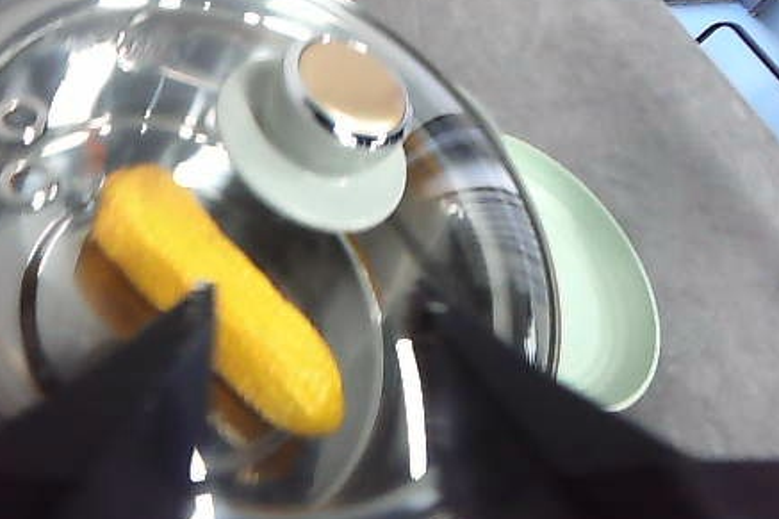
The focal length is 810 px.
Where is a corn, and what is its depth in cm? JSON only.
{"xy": [152, 229], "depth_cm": 32.3}
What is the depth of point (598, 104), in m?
0.719
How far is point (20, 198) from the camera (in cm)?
31.0
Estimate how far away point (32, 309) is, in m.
0.316
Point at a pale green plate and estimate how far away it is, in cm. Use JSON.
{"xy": [608, 309], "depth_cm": 54.5}
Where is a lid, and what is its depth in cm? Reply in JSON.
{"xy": [334, 179], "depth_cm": 25.6}
